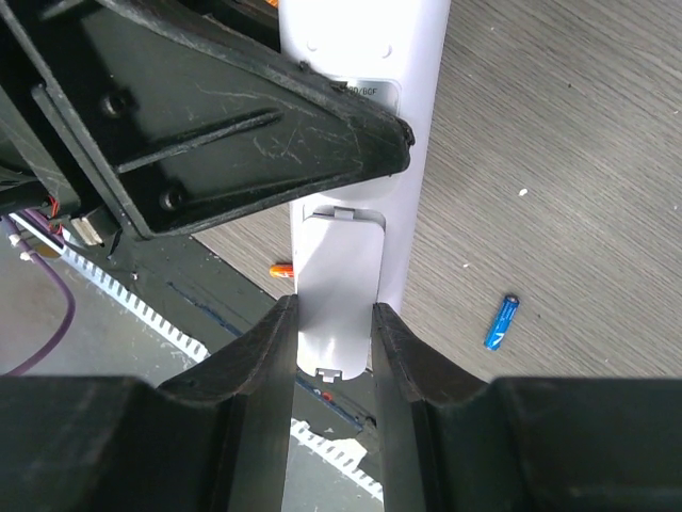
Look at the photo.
- depth of the point at column 417, row 296: 0.313 m
- the point at column 549, row 356 depth estimate: 0.298 m
- point-to-point distance the point at column 17, row 91–the point at column 549, row 356: 0.322 m
- the point at column 17, row 91 depth (from camera): 0.107 m
- the point at column 459, row 48 distance from viewpoint: 0.238 m
- the point at column 255, row 360 depth: 0.087 m
